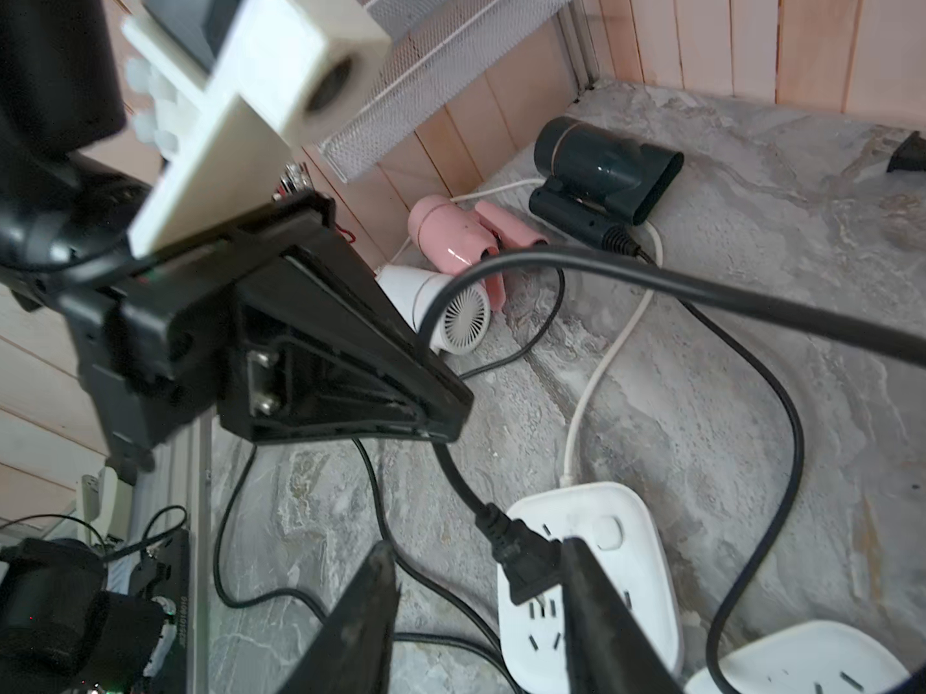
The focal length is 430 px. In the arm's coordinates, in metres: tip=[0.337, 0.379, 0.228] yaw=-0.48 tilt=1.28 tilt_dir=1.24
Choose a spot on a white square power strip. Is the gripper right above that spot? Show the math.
White square power strip: at (599, 512)
Going straight down, the gripper lands at: (665, 691)
Gap right in the picture ≈ -0.012 m
Gap up in the picture ≈ 0.076 m
Picture right, in the arm's axes = (cos(yaw), sin(yaw)) = (cos(-0.48), sin(-0.48)) = (0.887, -0.462)
Picture up, in the arm's axes = (-sin(yaw), cos(yaw)) = (0.462, 0.887)
Move = gap right · picture right + gap up · picture up = -0.012 · (0.887, -0.462) + 0.076 · (0.462, 0.887) = (0.024, 0.073) m
New position = tip + move = (0.337, 0.379) + (0.024, 0.073) = (0.361, 0.452) m
Length of the move = √(0.024² + 0.073²) = 0.077 m
Lined up (within 0.02 m)? 0.077 ≥ 0.02, so no
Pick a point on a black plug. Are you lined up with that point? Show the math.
Black plug: at (919, 155)
Going straight down, the gripper lands at: (665, 691)
Gap right in the picture ≈ 0.263 m
Gap up in the picture ≈ 0.274 m
Picture right, in the arm's axes = (cos(yaw), sin(yaw)) = (cos(-0.48), sin(-0.48)) = (0.887, -0.462)
Picture up, in the arm's axes = (-sin(yaw), cos(yaw)) = (0.462, 0.887)
Move = gap right · picture right + gap up · picture up = 0.263 · (0.887, -0.462) + 0.274 · (0.462, 0.887) = (0.360, 0.122) m
New position = tip + move = (0.337, 0.379) + (0.360, 0.122) = (0.697, 0.501) m
Length of the move = √(0.360² + 0.122²) = 0.380 m
Lined up (within 0.02 m)? 0.380 ≥ 0.02, so no
